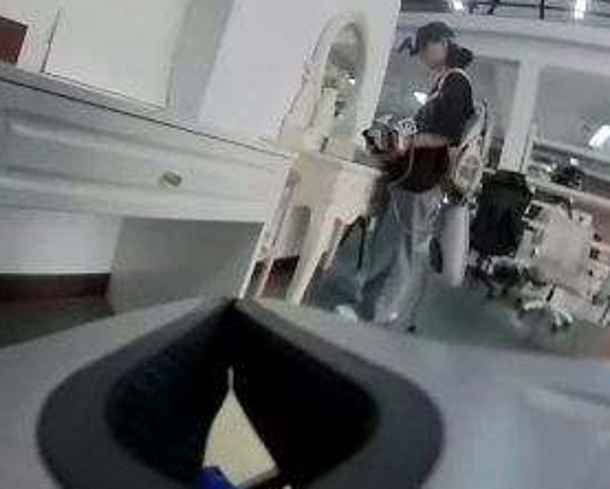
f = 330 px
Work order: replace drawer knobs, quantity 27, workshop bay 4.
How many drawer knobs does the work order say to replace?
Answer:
27 knobs
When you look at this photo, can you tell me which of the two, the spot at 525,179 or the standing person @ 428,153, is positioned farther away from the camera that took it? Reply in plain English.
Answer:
The spot at 525,179 is the farther one.
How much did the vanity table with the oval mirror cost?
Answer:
The photo can't tell me that.
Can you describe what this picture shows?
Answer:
A tilted view of a bright room with white furniture and office chairs, where someone in a dark cap and dark top stands holding some equipment, with a dark-rimmed opening in the foreground.
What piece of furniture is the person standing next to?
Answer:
The person is standing next to a white vanity table with an oval mirror.
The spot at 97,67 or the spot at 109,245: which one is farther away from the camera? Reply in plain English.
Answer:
I think the spot at 109,245.
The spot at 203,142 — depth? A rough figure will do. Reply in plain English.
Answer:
Depth: 48cm.
